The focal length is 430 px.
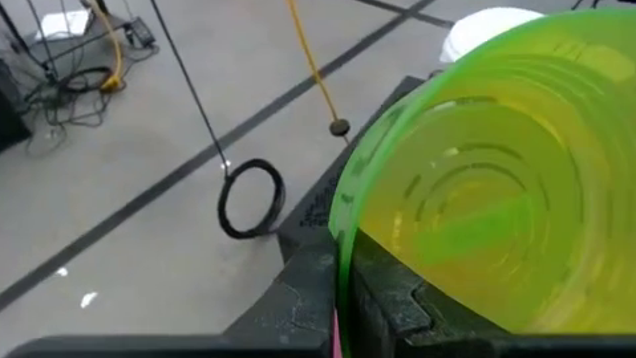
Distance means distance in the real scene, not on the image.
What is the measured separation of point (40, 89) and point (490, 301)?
248.7 cm

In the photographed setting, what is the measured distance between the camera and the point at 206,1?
281.6 centimetres

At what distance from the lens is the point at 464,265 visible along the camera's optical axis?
146 mm

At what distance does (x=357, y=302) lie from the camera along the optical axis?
0.085m

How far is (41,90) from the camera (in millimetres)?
2103

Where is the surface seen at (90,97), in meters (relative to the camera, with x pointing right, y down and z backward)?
(-1.175, -0.422, -2.161)

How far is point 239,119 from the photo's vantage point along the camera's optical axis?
6.410 feet

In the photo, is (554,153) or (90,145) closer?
(554,153)

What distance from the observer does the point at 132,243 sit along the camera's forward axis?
59.97 inches

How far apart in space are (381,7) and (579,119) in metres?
2.619

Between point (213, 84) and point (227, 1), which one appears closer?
point (213, 84)

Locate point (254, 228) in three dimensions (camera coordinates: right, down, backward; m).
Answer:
(-0.217, 0.168, -1.450)

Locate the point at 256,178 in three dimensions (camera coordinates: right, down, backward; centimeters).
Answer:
(-23.3, -0.3, -161.9)

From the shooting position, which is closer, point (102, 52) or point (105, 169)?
point (105, 169)

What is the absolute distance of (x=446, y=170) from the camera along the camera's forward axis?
0.140 meters

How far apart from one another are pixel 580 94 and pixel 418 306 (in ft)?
0.326

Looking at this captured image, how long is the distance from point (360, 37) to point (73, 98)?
1.538m

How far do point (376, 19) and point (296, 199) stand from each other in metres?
1.359

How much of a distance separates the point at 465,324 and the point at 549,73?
0.306 feet

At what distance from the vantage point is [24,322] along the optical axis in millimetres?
1330

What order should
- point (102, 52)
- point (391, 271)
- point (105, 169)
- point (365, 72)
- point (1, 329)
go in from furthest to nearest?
point (102, 52)
point (365, 72)
point (105, 169)
point (1, 329)
point (391, 271)

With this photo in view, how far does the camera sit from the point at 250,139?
1855 millimetres

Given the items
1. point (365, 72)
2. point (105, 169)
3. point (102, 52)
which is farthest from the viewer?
point (102, 52)
